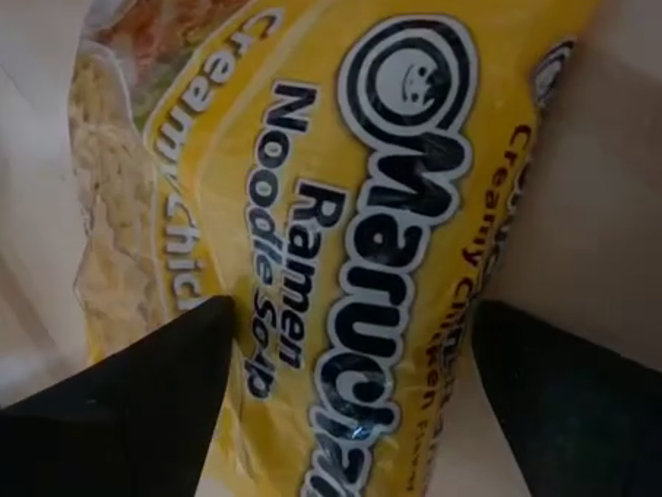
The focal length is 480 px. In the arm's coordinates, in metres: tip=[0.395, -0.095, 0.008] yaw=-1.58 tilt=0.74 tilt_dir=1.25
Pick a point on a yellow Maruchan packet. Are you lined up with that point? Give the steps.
Yellow Maruchan packet: pixel (306, 117)
Where the gripper would land, going straight down: (364, 321)
Error right in the picture ≈ 0.006 m, ignoring height (the point only appears left of the landing spot because of the viewpoint)
Error up in the picture ≈ 0.044 m
Picture right, in the arm's axes = (cos(yaw), sin(yaw)) = (cos(-1.58), sin(-1.58)) = (-0.009, -1.000)
Picture up, in the arm's axes = (-sin(yaw), cos(yaw)) = (1.000, -0.009)
Move = error right × picture right + error up × picture up = 0.006 × (-0.009, -1.000) + 0.044 × (1.000, -0.009) = (0.044, -0.006) m
Goal = tip + move = (0.395, -0.095) + (0.044, -0.006) = (0.439, -0.101) m
Length of the move = √(0.044² + (-0.006)²) = 0.044 m
Lined up (within 0.02 m)? 0.044 ≥ 0.02, so no
